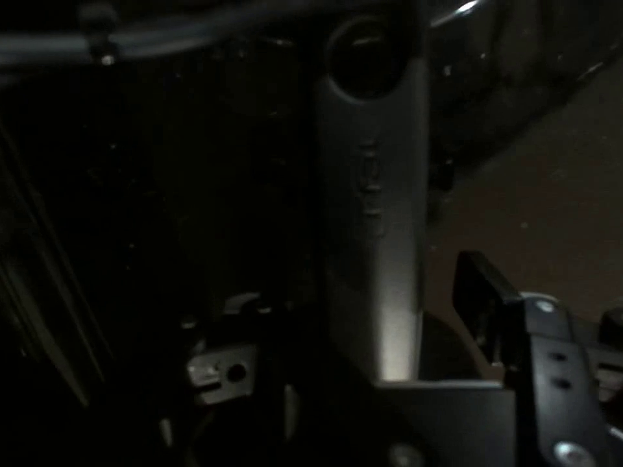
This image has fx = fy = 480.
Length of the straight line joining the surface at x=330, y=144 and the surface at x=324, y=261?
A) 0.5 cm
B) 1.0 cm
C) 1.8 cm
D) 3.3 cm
D
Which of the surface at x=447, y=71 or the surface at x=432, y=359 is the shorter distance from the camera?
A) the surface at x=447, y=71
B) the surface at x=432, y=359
A
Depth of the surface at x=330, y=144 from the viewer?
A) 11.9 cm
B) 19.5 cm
A
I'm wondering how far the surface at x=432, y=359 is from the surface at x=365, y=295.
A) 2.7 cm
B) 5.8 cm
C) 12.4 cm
C
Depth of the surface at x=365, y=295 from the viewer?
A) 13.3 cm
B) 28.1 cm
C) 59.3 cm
A
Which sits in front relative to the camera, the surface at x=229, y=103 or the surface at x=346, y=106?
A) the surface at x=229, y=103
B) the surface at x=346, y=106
B
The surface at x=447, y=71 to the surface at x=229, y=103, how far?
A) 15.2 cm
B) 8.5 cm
B
